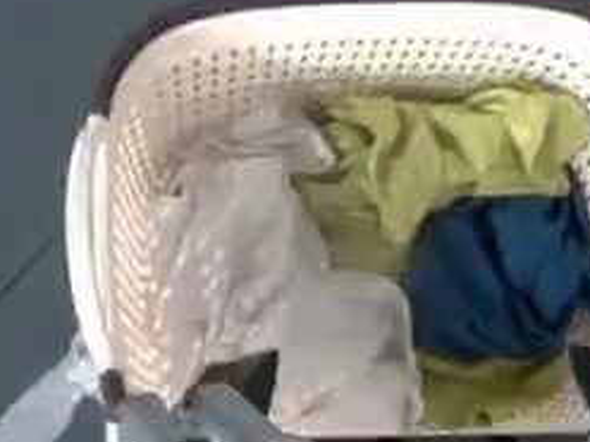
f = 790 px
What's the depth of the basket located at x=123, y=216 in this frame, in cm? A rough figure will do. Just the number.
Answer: 49
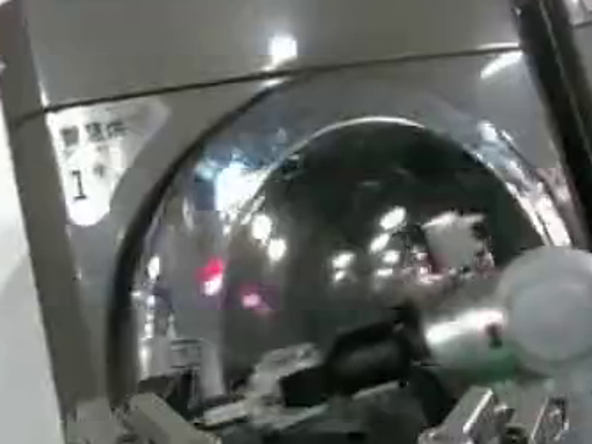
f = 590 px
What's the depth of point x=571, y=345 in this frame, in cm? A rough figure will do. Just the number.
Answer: 38
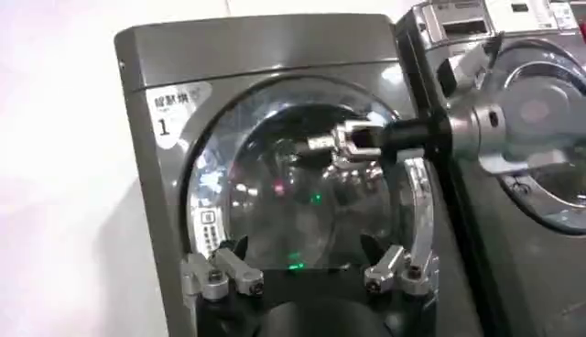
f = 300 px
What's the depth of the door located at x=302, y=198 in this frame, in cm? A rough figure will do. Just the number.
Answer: 65
